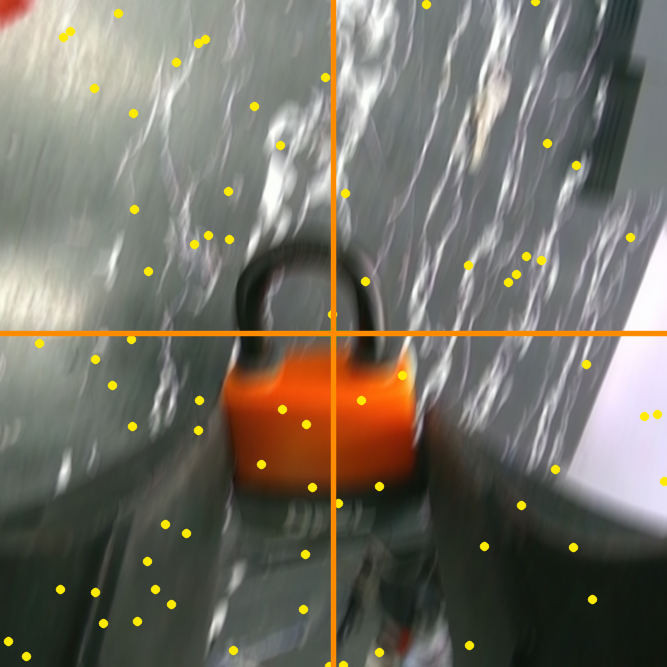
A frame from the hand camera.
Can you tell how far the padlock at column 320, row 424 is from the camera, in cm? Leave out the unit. 12.6
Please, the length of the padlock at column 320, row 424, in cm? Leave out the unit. 6.7
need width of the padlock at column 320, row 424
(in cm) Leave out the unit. 4.1
